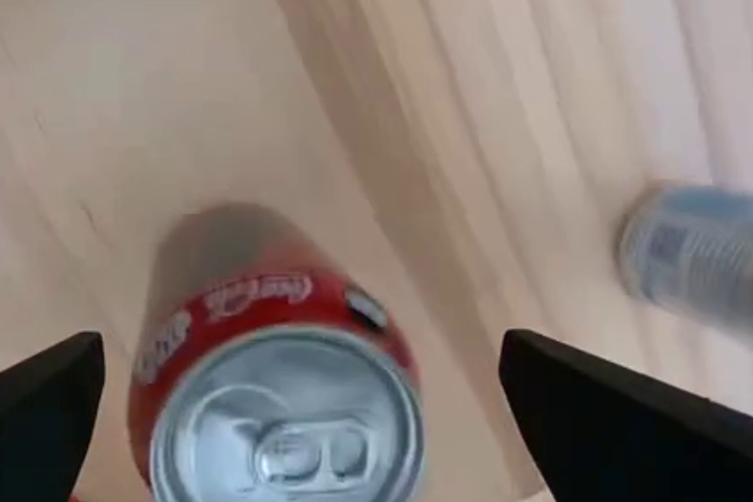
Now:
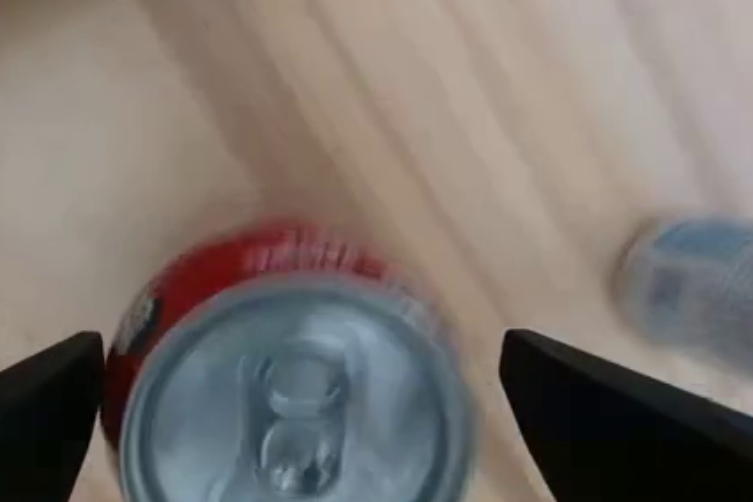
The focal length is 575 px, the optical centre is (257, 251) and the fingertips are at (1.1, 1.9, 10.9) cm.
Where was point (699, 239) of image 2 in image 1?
[698, 206]
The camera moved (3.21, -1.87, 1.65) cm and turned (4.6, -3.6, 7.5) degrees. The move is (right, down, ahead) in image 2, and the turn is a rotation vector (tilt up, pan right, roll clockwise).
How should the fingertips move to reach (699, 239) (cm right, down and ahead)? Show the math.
Same point in image 1: (698, 206)
Lens distortion: small
Without the rotation = (698, 206) rotated by (-4.6, 3.6, -7.5) degrees = (747, 189)
Shift in y = 189 - 239 = -50 px
Pixels from centre = 189 - 251 = -62 px
Depth = (focal length * move down - pixels from centre * move ahead) / shift = (575 * (-1.87) - (-62) * 1.65) / (-50) = (-1075.25 - (-102.3)) / (-50) = -972.95 / (-50) = 19.5 cm
Right of the camera ≈ 15.2 cm
Down from the camera ≈ -0.4 cm
Offset = (right, down, depth) - fingertips = (15.2, -0.4, 19.5) - (1.1, 1.9, 10.9) = (14.1, -2.3, 8.6) cm
Between the fingers? no
